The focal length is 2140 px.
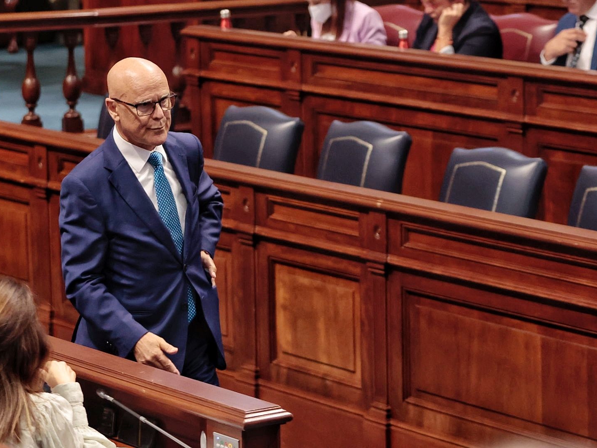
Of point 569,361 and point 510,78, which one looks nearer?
point 569,361

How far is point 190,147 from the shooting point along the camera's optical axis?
5.33 metres

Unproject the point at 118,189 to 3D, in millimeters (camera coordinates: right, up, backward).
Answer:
(-417, 79, -4960)

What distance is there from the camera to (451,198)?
7.17 meters

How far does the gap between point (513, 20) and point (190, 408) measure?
7015 millimetres

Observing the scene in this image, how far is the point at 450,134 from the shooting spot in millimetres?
8980

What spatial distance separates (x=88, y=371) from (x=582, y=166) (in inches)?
144

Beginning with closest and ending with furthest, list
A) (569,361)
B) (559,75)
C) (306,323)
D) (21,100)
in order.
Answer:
(569,361), (306,323), (559,75), (21,100)

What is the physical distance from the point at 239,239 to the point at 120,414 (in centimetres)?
278

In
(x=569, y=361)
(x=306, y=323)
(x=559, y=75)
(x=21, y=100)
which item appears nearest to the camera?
(x=569, y=361)

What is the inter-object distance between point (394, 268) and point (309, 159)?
3.36m

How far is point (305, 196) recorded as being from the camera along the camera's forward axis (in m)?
6.96

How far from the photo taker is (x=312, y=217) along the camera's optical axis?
6.98m

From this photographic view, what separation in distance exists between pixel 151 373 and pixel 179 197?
859 mm

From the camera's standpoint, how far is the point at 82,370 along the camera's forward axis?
14.8 feet

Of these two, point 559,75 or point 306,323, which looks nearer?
point 306,323

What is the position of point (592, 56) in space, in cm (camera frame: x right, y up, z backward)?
(123, 70, -893)

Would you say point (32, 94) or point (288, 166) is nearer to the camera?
point (288, 166)

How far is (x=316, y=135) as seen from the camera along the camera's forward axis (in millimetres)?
9929

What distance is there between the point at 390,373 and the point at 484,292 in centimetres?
56

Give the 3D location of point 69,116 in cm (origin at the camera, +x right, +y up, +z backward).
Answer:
(-121, 57, -1132)

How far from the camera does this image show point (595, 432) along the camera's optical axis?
5834 millimetres

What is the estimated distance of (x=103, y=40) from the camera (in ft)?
51.8
